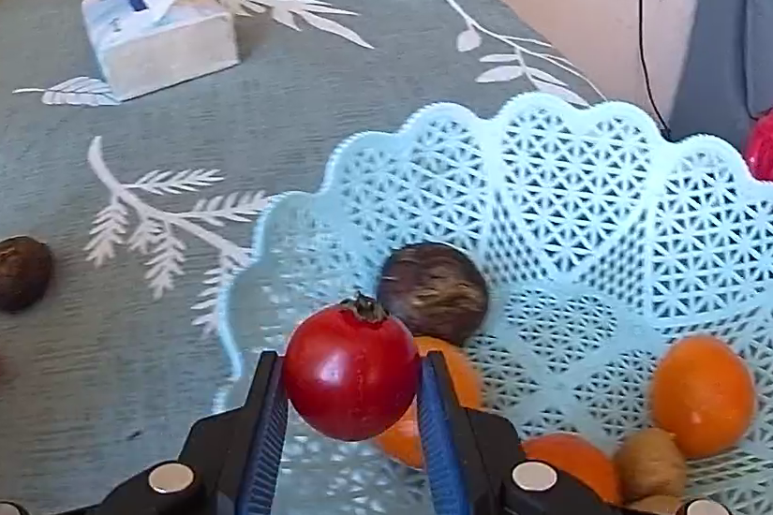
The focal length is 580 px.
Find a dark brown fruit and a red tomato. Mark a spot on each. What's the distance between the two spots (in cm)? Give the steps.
Dark brown fruit: at (434, 286), depth ~ 20.0 cm
Red tomato: at (350, 375), depth ~ 11.2 cm
Difference in the image plane ~ 3.1 cm
Depth difference = 20.0 - 11.2 = 8.8 cm
Straight-line distance = sqrt(difference in the image plane**2 + depth difference**2) = sqrt(3.1**2 + 8.8**2) = 9.3 cm
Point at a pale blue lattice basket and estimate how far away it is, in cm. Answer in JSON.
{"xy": [611, 240], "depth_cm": 22.9}
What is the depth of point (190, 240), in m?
0.268
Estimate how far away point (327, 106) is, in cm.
34.6
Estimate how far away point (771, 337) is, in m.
0.169
